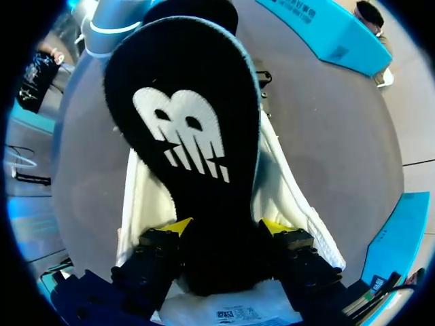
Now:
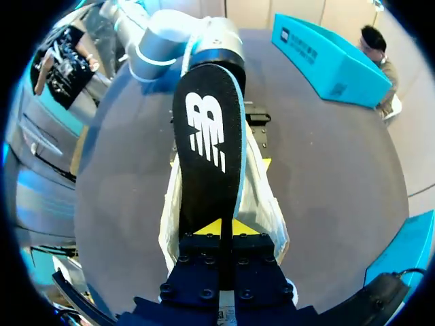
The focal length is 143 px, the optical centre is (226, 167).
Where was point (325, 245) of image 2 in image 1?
[332, 225]
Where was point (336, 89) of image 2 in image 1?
[337, 53]
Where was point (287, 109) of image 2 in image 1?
[283, 69]
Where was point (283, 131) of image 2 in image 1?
[281, 94]
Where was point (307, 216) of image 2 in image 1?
[315, 197]
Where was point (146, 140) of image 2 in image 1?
[111, 125]
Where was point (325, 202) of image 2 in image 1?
[333, 179]
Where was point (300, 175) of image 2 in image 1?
[305, 149]
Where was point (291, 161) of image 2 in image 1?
[295, 132]
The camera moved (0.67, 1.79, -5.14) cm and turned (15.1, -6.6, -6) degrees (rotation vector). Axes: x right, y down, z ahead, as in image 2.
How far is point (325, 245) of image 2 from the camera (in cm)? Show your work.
In image 1: (332, 225)
Lens distortion: too large to triangulate
Depth by eye: about 16.1 cm
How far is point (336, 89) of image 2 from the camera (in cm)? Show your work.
In image 1: (337, 53)
Lens distortion: too large to triangulate
Depth by eye: about 22.6 cm
